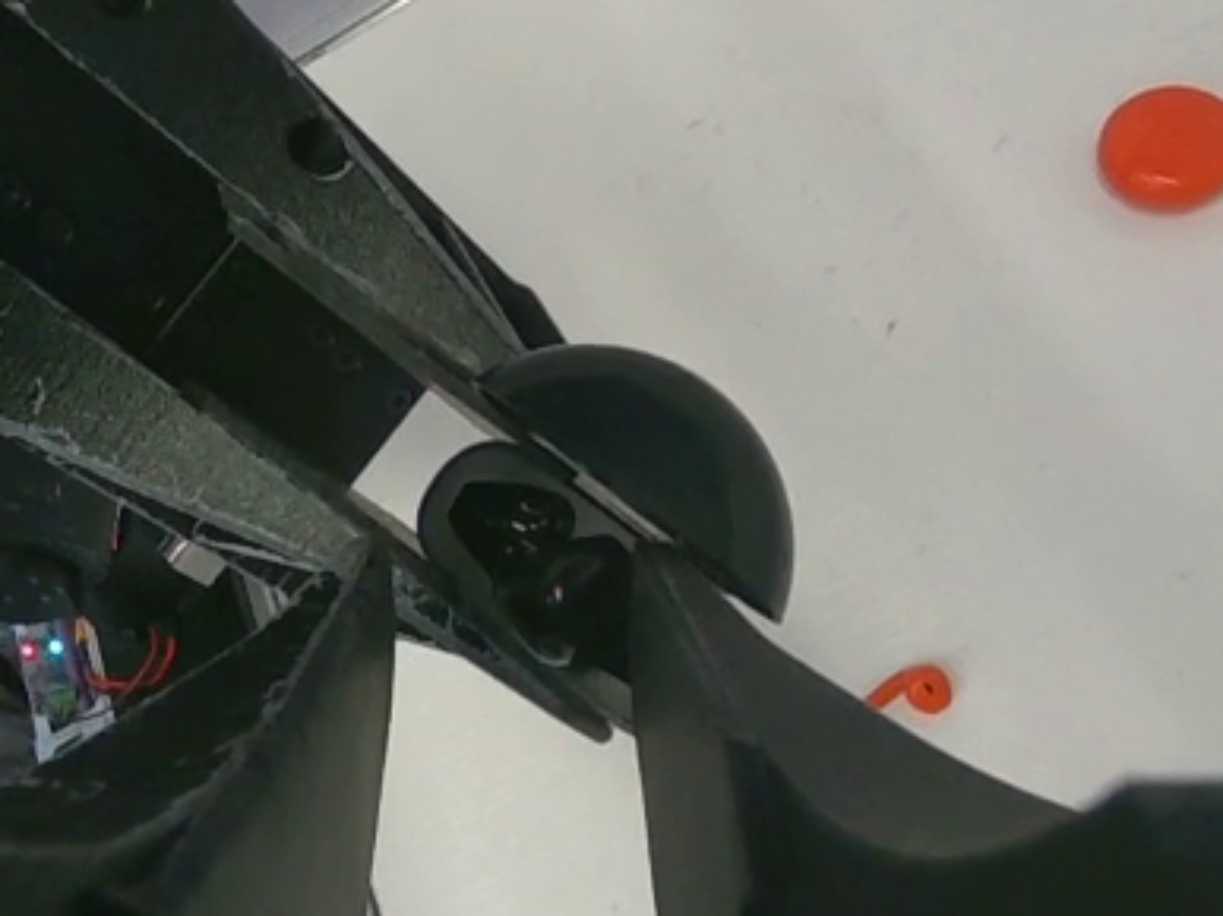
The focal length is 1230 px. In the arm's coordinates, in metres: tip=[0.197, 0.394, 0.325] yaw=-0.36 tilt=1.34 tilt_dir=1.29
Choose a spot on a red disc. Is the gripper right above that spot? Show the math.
Red disc: at (1174, 140)
Going straight down, the gripper lands at: (532, 580)
Error right in the picture ≈ 0.153 m
Error up in the picture ≈ 0.234 m
Picture right, in the arm's axes = (cos(yaw), sin(yaw)) = (cos(-0.36), sin(-0.36)) = (0.936, -0.352)
Picture up, in the arm's axes = (-sin(yaw), cos(yaw)) = (0.352, 0.936)
Move = error right × picture right + error up × picture up = 0.153 × (0.936, -0.352) + 0.234 × (0.352, 0.936) = (0.226, 0.165) m
Target = tip + move = (0.197, 0.394) + (0.226, 0.165) = (0.423, 0.559) m
Length of the move = √(0.226² + 0.165²) = 0.280 m
Lined up (within 0.02 m)? 0.280 ≥ 0.02, so no
